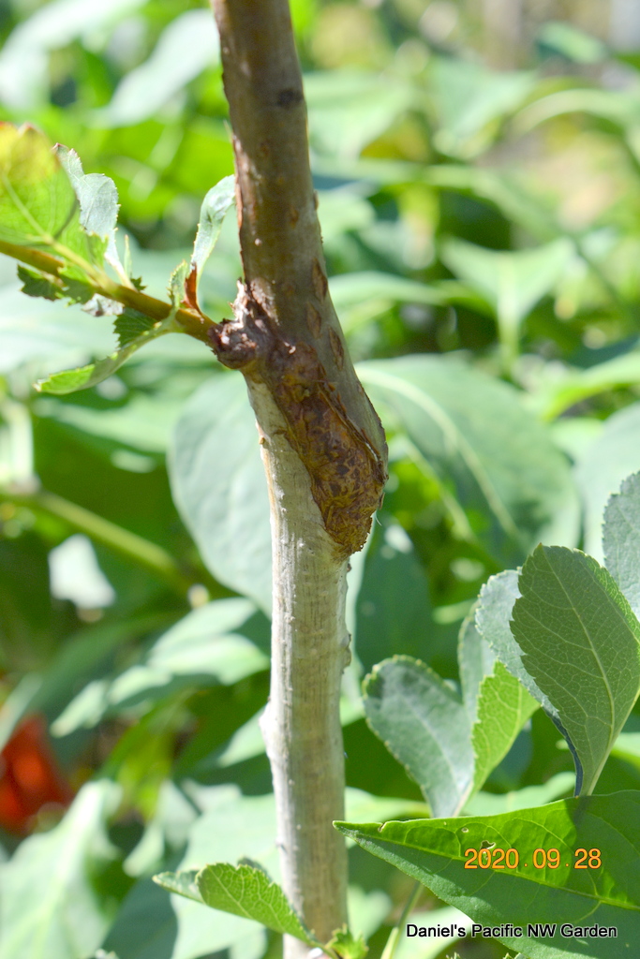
Prompt: Can I get the width of the sunlit leaf near 424,729? In mm, please. Format: JSON
Response: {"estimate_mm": 19}

Prompt: how long the brown graft scar near 309,421 is? In mm, please. Format: JSON
Response: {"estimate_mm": 44}

Prompt: Looking at this photo, what's the depth of the brown graft scar near 309,421? In mm, please. Format: JSON
Response: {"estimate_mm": 201}

